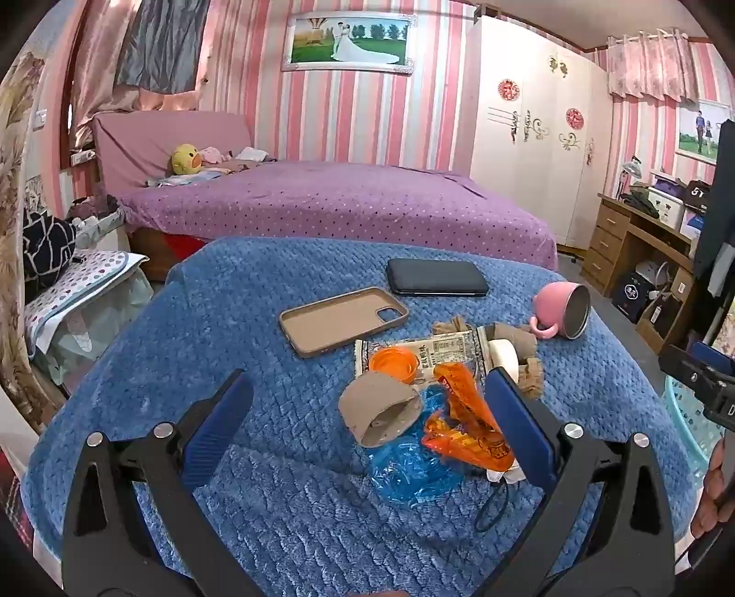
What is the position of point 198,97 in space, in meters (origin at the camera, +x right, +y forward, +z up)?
(-1.325, 1.541, 1.534)

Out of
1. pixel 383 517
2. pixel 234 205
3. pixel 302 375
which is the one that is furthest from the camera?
pixel 234 205

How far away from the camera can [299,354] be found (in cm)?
27.6

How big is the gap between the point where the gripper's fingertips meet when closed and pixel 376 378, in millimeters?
80

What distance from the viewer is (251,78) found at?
218.5cm

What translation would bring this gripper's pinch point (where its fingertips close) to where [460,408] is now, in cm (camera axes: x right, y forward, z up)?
(5.7, 2.6, -3.6)

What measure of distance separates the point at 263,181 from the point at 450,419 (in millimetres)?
1456

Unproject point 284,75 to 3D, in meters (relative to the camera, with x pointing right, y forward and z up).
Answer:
(-0.853, 2.196, 2.227)

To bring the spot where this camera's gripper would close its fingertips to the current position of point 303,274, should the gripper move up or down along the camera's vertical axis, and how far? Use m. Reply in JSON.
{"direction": "up", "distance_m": 0.061}

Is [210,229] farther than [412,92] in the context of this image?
No

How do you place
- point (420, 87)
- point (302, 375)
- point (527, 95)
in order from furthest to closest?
1. point (420, 87)
2. point (527, 95)
3. point (302, 375)

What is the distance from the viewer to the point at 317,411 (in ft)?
0.727

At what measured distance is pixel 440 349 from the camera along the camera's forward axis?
0.818 feet

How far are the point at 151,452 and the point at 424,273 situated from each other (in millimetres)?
403

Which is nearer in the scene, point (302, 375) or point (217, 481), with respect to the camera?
point (217, 481)

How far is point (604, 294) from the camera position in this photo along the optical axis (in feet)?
5.312

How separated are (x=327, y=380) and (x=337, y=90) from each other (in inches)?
115.77

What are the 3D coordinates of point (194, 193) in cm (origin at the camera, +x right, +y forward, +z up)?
(-77.7, 105.2, 44.5)

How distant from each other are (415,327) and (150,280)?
1417mm

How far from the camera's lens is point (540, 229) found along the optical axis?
996 mm

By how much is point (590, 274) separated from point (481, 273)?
213.1cm

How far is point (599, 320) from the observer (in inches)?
14.36

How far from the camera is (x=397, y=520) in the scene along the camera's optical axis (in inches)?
5.56

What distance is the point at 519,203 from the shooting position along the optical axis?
7.237 ft

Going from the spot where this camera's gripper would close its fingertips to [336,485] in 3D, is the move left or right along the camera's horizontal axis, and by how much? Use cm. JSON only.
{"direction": "left", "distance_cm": 2.1}

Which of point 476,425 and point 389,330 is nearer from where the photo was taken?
point 476,425

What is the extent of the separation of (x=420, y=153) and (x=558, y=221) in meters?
1.546
